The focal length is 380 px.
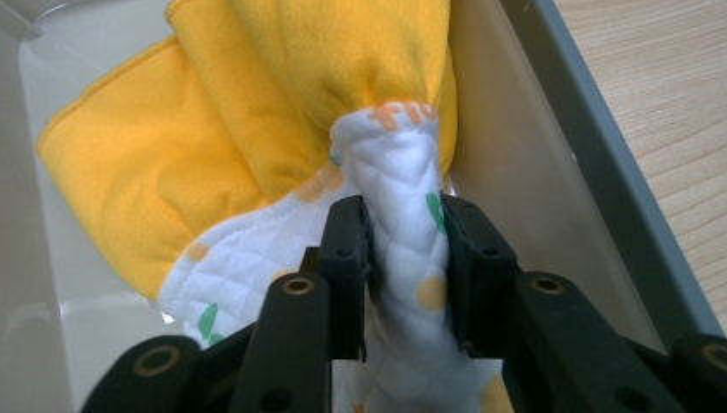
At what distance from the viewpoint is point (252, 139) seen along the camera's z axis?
0.13 m

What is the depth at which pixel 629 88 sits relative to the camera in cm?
18.6

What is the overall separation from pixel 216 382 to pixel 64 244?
0.14 m

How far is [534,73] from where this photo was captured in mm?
97

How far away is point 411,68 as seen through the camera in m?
0.08

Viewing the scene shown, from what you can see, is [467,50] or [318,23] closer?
[318,23]

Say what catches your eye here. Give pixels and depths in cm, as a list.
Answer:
- grey bin [591, 154]: 8.8 cm

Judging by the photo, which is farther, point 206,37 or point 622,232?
point 206,37

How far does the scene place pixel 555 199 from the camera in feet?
0.34

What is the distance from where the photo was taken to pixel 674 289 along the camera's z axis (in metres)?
0.08

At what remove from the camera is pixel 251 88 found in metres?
0.13

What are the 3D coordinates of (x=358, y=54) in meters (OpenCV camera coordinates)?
(-0.001, -0.034, 0.085)

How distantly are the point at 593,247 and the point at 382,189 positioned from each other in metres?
0.06

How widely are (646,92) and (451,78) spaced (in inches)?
5.01

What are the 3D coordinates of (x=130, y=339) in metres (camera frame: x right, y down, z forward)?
(-0.095, 0.055, 0.152)

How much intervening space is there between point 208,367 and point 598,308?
9.5 centimetres

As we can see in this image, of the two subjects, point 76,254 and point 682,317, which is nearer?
point 682,317

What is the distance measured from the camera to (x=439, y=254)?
0.265ft
